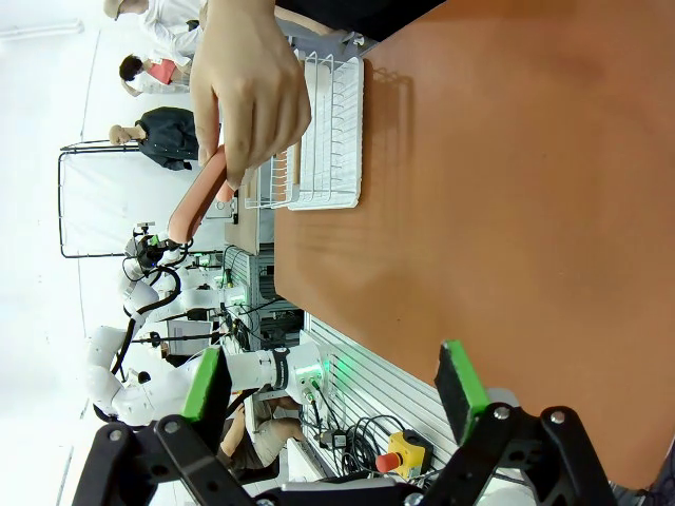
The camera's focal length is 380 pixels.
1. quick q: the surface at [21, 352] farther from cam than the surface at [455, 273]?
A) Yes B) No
A
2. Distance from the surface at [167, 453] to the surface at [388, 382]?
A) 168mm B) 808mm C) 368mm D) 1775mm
B
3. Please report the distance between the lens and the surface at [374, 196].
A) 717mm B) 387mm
A
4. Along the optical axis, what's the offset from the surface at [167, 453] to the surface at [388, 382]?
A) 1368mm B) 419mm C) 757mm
C
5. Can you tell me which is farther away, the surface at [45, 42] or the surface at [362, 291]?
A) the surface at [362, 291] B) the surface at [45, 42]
B
